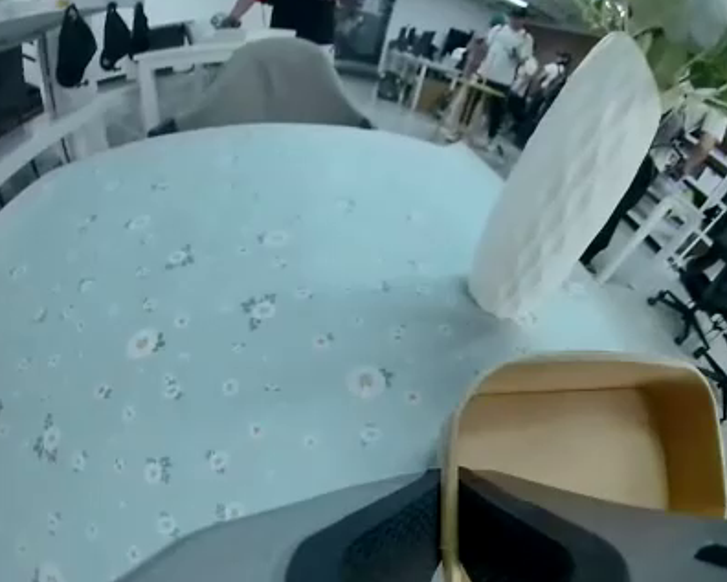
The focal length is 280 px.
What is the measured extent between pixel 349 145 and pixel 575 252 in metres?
0.352

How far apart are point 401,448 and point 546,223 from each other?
0.506 feet

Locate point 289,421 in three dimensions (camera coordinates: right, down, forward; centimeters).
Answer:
(-4.1, 6.6, 13.8)

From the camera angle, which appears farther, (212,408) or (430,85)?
(430,85)

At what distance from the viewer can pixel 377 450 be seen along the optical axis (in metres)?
0.130

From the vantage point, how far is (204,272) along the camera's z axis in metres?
0.205

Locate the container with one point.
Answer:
(584, 447)

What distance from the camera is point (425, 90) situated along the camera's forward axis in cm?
357.4

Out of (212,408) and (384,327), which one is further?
(384,327)

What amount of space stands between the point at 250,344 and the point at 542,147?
0.672ft

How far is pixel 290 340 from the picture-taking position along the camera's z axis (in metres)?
0.172

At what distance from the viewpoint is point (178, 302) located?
0.184 metres

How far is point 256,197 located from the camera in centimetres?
28.1

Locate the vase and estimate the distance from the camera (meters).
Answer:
(566, 204), 0.127 meters

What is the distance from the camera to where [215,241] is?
0.756 ft

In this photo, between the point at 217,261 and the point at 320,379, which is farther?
the point at 217,261

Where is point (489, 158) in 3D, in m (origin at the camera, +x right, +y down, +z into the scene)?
(1.285, -1.490, 2.723)

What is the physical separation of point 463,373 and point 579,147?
0.150 meters

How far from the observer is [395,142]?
0.439 m
